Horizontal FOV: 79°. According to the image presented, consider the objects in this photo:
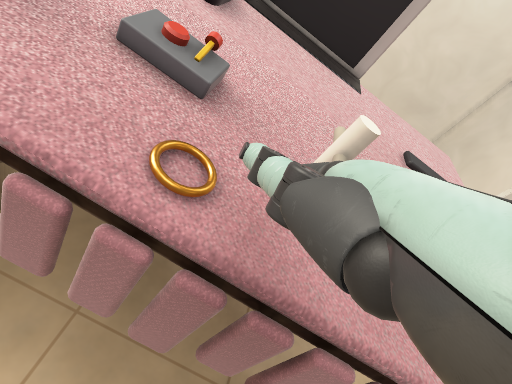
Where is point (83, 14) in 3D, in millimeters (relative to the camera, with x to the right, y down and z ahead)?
(-215, -221, 387)

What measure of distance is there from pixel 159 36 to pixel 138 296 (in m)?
0.823

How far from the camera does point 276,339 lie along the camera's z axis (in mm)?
292

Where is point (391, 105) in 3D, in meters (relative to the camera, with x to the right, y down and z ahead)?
(1.412, -0.901, 3.242)

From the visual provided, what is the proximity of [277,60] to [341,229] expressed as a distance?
67.7 centimetres

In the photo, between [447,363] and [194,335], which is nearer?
[447,363]

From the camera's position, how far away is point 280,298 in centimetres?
29.0

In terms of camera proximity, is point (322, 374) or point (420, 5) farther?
point (420, 5)

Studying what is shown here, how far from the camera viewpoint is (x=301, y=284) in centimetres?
31.2

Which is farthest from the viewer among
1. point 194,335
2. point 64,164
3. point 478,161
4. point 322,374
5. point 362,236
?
point 478,161

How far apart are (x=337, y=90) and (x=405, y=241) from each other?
80.8cm

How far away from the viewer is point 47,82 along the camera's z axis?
0.289 meters

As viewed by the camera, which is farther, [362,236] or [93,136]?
[93,136]

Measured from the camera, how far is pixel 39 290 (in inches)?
33.28

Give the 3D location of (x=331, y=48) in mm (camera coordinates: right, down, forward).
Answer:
(231, -439, 953)

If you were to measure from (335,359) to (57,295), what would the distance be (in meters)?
0.844

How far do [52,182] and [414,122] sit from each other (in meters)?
3.610

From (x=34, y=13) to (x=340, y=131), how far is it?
14.33 inches

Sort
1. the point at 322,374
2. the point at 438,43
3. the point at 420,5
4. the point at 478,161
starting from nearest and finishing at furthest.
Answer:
the point at 322,374 < the point at 420,5 < the point at 478,161 < the point at 438,43

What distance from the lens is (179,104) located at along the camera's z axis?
15.10 inches

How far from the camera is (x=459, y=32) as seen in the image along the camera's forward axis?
274.6 cm

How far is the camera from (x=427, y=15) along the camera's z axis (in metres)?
2.725

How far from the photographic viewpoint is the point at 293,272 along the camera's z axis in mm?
316
